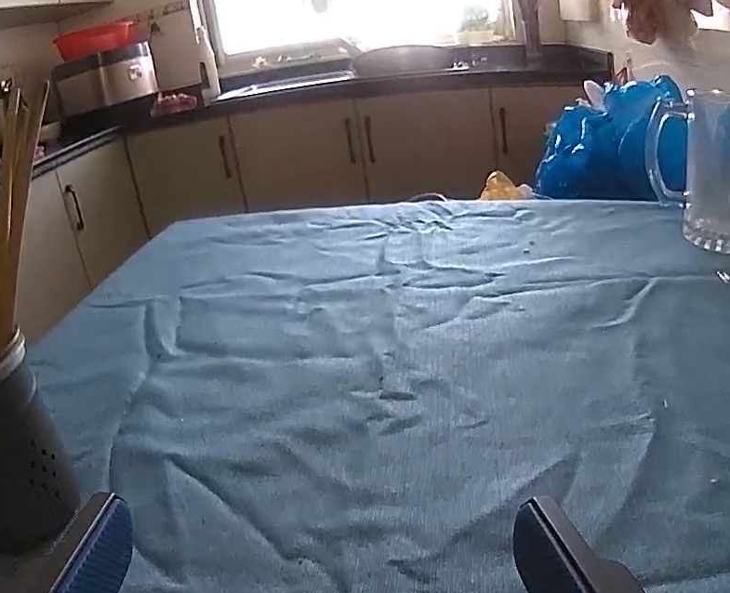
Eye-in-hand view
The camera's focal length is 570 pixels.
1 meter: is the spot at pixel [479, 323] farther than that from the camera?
Nope
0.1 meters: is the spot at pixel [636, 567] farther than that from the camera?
Yep
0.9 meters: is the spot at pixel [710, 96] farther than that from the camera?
Nope
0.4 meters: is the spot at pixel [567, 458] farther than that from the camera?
Nope
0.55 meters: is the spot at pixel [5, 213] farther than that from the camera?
Nope
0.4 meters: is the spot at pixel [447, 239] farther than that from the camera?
Yep
